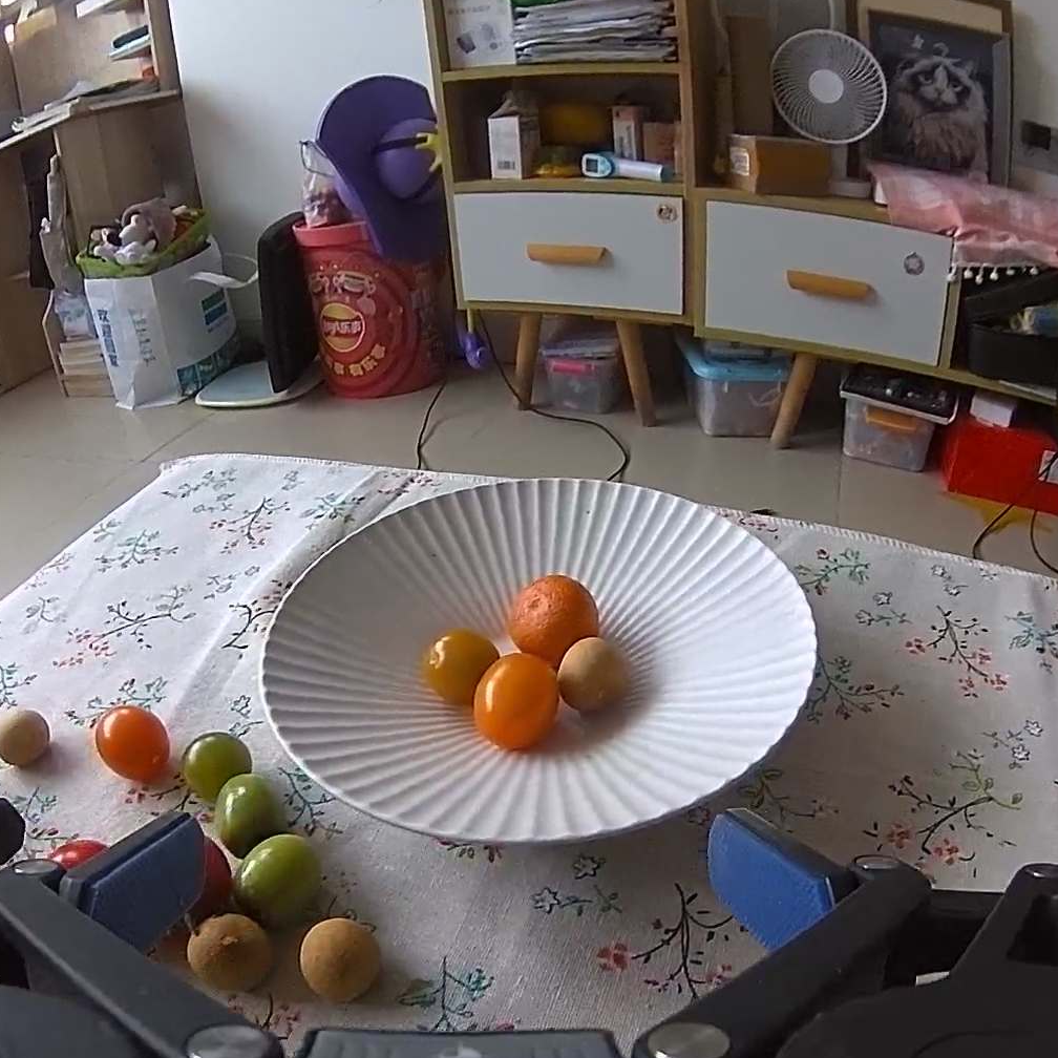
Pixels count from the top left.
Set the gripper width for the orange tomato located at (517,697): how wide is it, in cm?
3.1cm
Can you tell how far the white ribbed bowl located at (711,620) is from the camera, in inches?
12.0in
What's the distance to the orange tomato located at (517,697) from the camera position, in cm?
27.8cm
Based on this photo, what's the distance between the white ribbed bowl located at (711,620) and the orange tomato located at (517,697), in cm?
9.0cm
